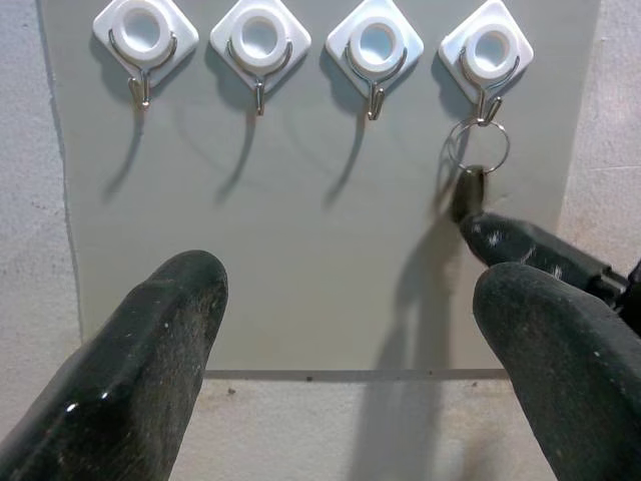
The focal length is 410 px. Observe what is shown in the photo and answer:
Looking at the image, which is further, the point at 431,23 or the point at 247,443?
the point at 247,443

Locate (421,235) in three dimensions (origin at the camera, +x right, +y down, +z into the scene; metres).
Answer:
(0.058, -0.002, 0.240)

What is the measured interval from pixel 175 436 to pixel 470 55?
0.219 meters

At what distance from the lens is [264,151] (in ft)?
0.734

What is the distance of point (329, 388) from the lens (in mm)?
262

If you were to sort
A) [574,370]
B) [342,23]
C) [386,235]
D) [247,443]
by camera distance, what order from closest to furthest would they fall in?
[574,370] → [342,23] → [386,235] → [247,443]

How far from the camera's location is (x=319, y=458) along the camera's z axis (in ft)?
0.898

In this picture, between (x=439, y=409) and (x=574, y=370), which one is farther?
(x=439, y=409)

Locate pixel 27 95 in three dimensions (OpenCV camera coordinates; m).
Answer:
(-0.154, -0.075, 0.210)

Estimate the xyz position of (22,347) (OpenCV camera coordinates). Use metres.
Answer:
(-0.182, 0.065, 0.245)

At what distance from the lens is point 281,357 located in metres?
0.255

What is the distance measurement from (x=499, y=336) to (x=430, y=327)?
0.169 meters

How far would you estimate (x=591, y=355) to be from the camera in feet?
0.207

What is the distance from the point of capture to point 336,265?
0.241 m

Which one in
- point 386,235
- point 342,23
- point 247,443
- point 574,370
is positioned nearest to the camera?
point 574,370

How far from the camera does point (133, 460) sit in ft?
0.196

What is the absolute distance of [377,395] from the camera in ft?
0.870

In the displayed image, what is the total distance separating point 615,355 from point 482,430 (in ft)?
0.827

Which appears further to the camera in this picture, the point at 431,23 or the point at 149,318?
the point at 431,23

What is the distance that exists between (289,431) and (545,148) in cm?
23.6

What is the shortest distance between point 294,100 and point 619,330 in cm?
18.7

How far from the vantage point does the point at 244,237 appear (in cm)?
23.5

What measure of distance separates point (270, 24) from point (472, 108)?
0.117 m
